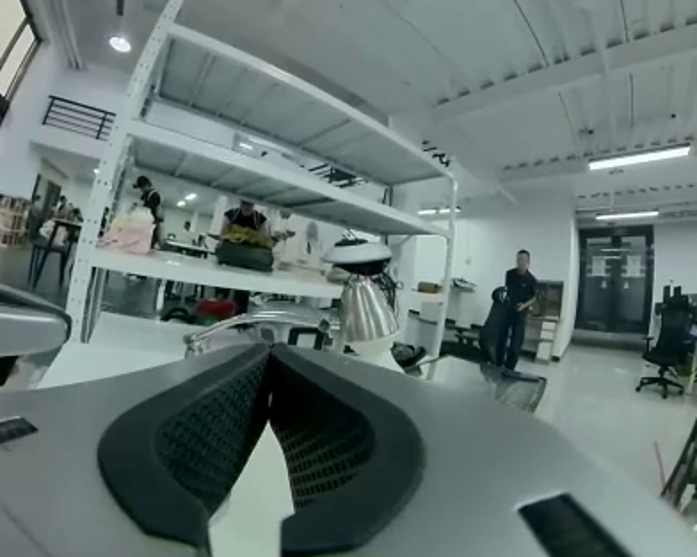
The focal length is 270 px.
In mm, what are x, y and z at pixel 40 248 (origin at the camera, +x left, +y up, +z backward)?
(2900, 81, -1515)

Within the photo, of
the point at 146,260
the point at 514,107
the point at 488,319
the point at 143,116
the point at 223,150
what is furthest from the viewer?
the point at 488,319

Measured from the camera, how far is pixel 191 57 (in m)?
0.684

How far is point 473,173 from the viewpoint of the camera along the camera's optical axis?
3384mm

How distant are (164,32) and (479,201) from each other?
18.110 ft

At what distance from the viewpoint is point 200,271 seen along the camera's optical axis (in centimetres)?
76.9

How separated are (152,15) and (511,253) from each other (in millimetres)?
7662

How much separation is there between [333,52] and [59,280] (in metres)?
3.744

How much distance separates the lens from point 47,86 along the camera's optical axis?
2475mm

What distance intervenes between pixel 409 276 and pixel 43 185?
7.827m

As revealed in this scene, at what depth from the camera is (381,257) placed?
139.4 cm

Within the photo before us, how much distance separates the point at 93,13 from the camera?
5.971 feet

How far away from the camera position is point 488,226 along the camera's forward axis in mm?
4910

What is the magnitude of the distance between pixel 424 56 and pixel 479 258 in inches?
157.54

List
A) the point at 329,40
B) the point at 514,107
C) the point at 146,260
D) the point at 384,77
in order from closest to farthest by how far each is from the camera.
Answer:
the point at 146,260
the point at 329,40
the point at 384,77
the point at 514,107

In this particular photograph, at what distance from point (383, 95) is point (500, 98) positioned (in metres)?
1.056

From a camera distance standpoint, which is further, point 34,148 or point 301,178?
point 34,148

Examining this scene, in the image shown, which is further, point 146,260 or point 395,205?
point 395,205

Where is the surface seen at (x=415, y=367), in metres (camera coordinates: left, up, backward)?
(-0.364, -0.480, -1.508)

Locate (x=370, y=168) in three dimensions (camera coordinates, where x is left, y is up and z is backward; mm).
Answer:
(-183, 769, -1824)

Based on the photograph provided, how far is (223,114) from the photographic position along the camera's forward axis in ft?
3.782

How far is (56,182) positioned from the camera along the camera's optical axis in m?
3.641

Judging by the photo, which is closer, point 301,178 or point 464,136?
point 301,178
